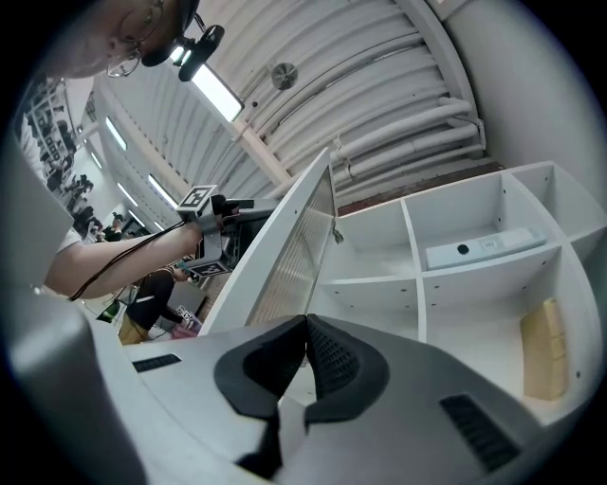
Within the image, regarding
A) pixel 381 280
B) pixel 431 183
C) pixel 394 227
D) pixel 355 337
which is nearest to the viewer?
pixel 355 337

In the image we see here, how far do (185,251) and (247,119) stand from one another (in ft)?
6.312

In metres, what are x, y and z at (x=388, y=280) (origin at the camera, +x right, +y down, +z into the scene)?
(0.217, 0.102, 0.332)

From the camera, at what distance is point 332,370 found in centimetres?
6.9

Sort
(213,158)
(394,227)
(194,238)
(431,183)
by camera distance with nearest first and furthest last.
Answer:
(194,238)
(394,227)
(431,183)
(213,158)

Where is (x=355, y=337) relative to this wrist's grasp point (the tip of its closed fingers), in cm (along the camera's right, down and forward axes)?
(3.6, 0.2, -3.7)

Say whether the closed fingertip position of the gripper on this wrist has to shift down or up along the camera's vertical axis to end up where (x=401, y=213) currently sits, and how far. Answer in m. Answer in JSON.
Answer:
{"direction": "up", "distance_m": 0.169}

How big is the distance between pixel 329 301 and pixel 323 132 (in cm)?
156.4

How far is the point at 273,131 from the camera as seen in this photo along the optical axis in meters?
1.409

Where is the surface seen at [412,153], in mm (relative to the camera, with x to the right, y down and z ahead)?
(782, -638, 800)

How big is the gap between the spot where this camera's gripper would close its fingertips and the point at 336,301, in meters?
0.476

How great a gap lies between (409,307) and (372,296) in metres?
0.148

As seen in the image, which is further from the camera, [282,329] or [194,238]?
[194,238]

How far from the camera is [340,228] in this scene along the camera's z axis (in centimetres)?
68.6

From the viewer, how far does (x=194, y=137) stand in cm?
165.9

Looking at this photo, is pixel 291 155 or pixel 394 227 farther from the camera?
pixel 291 155

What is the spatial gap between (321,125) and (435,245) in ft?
4.790

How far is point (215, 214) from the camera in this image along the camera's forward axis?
201mm

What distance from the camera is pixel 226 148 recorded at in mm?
1708

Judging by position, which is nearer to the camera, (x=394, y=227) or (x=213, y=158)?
(x=394, y=227)

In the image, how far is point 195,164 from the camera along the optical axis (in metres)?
2.077

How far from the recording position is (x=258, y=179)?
200.9 centimetres

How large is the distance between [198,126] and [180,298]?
8.773 ft

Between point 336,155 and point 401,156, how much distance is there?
0.502 metres

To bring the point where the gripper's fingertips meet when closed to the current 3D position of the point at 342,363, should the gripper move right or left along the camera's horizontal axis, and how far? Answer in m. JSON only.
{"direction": "right", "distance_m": 0.028}

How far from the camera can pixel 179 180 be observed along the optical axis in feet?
8.001

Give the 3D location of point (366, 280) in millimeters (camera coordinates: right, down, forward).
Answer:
(173, 111, 374)
